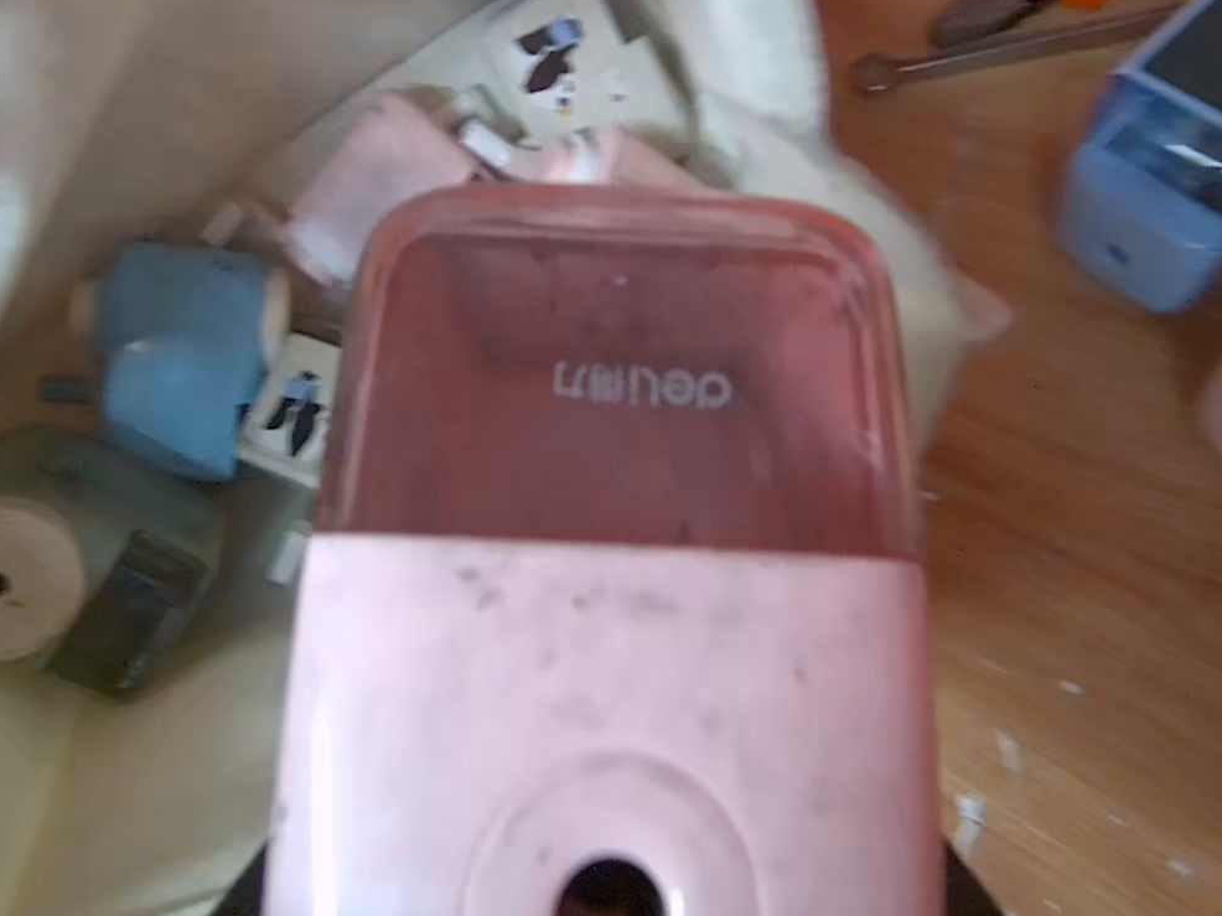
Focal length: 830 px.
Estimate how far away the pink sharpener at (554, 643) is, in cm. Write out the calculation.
True size ≈ 5.0 cm
Edge pixels: (294, 643), (925, 643)
Size in pixels = 925 - 294 = 631 px
Distance = focal length * true size / size in pixels = 830 * 5.0 / 631 = 6.6 cm
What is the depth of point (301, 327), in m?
0.34
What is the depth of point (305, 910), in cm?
6.1
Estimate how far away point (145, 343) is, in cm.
31.7
